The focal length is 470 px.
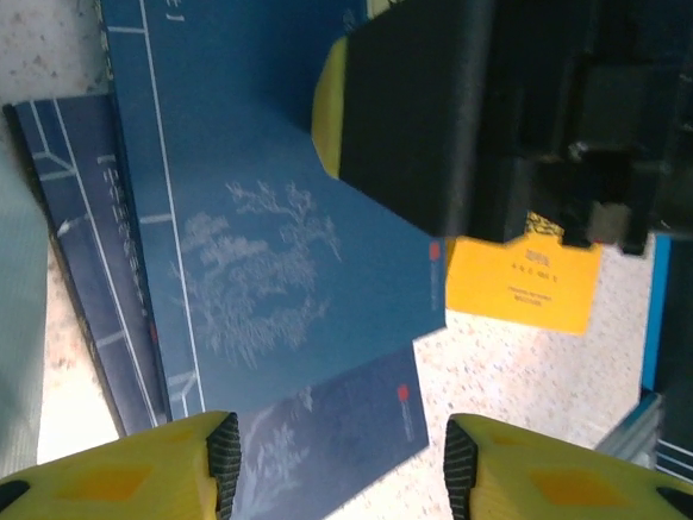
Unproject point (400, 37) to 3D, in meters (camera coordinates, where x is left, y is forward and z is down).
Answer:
(-0.012, 0.106, -0.051)

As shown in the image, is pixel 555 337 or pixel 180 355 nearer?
pixel 180 355

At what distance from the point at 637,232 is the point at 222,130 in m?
0.11

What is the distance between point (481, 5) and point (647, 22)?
0.102 feet

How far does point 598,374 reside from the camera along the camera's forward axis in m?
0.41

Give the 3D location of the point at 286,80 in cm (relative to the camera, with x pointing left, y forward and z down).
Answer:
(1.9, 14.6, -5.7)

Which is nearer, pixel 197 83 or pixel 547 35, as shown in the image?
pixel 547 35

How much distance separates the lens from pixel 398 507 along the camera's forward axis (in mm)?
259

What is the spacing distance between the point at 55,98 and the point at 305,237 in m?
0.08

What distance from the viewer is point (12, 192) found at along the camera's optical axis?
0.10 m

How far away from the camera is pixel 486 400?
0.30 meters

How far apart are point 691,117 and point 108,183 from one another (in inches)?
5.80

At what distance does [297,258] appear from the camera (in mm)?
159

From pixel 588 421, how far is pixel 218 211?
0.40m

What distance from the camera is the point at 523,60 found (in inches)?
3.96

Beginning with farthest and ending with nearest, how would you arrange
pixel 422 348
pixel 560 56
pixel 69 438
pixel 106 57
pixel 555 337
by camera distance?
1. pixel 555 337
2. pixel 422 348
3. pixel 69 438
4. pixel 106 57
5. pixel 560 56

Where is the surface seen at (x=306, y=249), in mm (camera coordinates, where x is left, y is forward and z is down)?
(14, 160, -4)

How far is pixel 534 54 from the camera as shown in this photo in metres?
0.10

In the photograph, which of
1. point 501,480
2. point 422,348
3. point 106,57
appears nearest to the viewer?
point 501,480

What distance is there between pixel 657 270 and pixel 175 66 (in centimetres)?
47.8

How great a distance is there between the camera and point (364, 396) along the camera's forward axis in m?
0.19

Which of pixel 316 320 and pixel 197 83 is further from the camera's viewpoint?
pixel 316 320

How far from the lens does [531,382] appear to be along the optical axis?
13.05 inches
